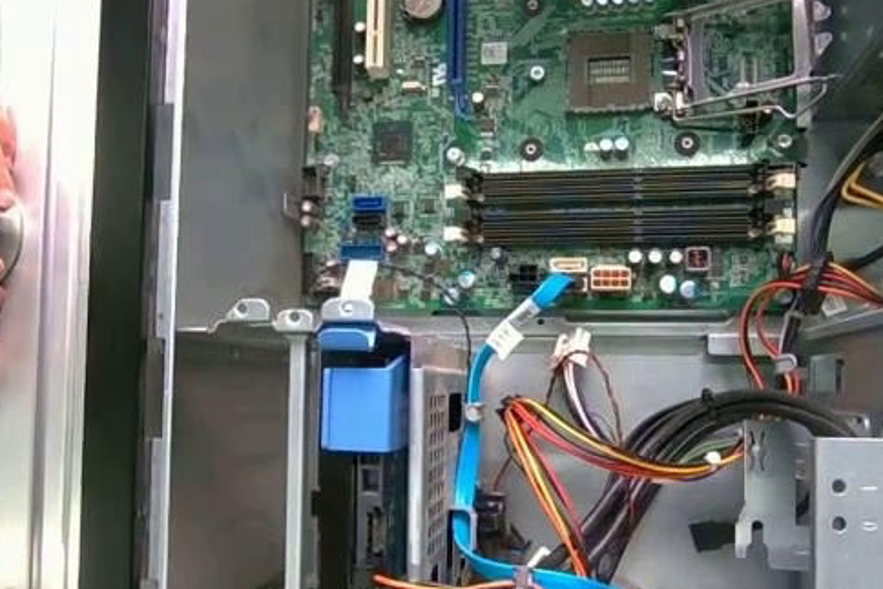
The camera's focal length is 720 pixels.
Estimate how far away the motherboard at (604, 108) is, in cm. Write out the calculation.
True size ≈ 23.8 cm
Edge pixels: (309, 108), (790, 108)
Size in pixels = 790 - 309 = 481 px
Depth = focal length × true size / size in pixels = 720 × 23.8 / 481 = 35.6 cm
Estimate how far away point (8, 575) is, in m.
0.43
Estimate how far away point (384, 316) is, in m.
0.37
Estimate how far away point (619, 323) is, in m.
0.36
